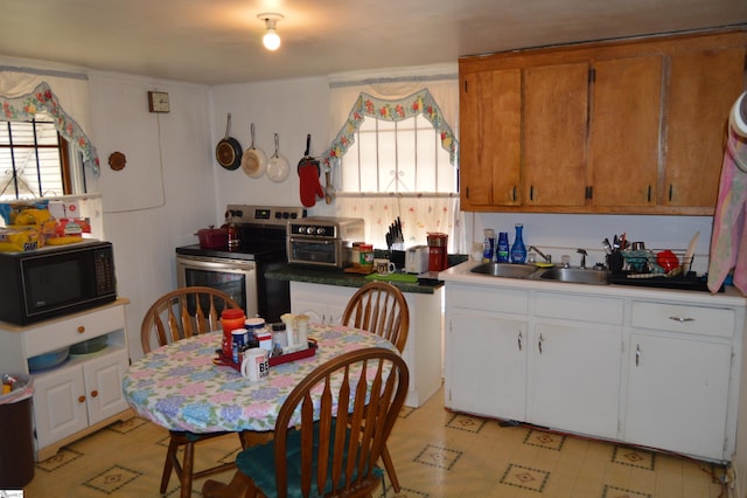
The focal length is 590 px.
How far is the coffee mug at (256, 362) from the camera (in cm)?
214.7
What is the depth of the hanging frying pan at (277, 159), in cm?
462.9
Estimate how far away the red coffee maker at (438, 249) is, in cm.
377.9
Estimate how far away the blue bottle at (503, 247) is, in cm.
374.0
